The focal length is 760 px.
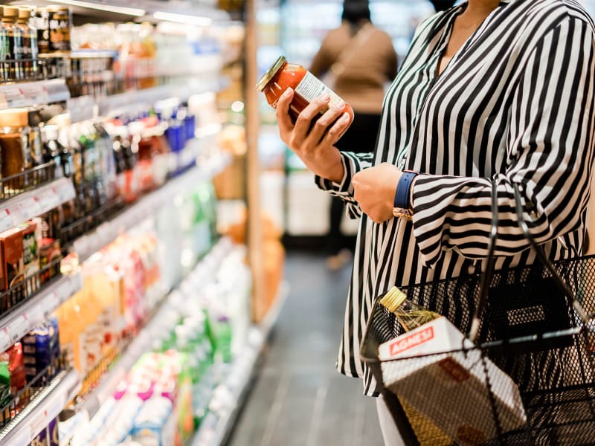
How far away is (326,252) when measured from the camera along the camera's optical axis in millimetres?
6062

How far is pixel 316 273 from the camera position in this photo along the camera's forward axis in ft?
18.4

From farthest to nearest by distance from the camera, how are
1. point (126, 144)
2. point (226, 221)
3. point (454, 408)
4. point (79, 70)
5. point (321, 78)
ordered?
point (321, 78), point (226, 221), point (126, 144), point (79, 70), point (454, 408)

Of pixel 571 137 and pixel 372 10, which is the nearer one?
pixel 571 137

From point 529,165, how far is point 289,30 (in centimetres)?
538

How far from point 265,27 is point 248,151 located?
2346 millimetres

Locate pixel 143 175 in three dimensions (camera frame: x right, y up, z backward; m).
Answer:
(-0.54, 0.16, -2.63)

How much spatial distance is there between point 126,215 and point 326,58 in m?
3.24

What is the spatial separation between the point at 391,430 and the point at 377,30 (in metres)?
4.01

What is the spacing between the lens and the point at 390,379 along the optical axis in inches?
41.8

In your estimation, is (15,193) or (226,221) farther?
(226,221)

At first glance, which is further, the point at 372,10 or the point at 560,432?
the point at 372,10

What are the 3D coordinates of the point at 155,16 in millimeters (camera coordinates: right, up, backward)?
(-503, 729, -2668)

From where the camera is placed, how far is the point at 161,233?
3.07 metres

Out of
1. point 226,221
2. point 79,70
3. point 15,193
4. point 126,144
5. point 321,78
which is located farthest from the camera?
point 321,78

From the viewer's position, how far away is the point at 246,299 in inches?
162

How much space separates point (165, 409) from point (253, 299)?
5.73 feet

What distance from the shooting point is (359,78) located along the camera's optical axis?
16.8 feet

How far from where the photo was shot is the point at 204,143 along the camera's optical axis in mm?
3400

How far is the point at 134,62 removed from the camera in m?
2.54

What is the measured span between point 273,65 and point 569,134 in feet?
1.91

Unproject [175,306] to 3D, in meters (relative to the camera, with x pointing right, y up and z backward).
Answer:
(-0.44, -0.31, -2.76)

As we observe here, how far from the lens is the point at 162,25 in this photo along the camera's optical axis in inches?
125
